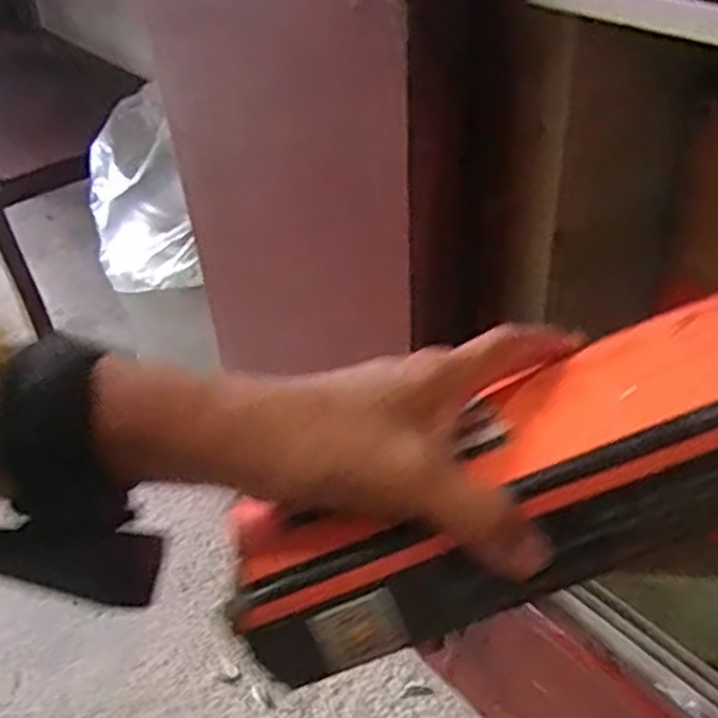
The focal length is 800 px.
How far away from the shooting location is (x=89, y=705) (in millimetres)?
696

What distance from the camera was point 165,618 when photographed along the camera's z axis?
772 millimetres

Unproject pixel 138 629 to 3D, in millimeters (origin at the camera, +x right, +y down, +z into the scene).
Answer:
(-219, 268, 764)

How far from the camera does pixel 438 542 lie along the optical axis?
0.865 ft

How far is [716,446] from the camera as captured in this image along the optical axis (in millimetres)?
267

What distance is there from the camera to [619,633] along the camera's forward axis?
464 millimetres

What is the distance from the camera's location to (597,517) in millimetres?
267

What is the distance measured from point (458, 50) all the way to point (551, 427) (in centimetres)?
16.8

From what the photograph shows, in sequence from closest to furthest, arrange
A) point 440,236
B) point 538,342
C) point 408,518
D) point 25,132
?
point 408,518 < point 538,342 < point 440,236 < point 25,132

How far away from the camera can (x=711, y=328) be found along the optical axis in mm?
304

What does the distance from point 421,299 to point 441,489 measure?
0.589ft

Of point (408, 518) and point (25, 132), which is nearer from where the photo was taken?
point (408, 518)

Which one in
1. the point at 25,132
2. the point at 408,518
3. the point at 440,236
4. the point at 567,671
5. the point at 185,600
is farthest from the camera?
the point at 25,132

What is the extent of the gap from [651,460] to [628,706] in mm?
437

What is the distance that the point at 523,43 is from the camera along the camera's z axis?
0.363 m

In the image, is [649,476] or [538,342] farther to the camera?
[538,342]

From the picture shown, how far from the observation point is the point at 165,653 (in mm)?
736

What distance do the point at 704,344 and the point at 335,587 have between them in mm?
159

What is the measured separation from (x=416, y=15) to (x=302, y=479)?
0.648ft

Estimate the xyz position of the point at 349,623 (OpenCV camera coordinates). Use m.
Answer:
(-0.003, 0.091, 0.266)

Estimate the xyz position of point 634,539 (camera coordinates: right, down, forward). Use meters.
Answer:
(0.093, 0.062, 0.270)

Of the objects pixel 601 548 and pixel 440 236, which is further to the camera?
pixel 440 236

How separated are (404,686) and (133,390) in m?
0.534
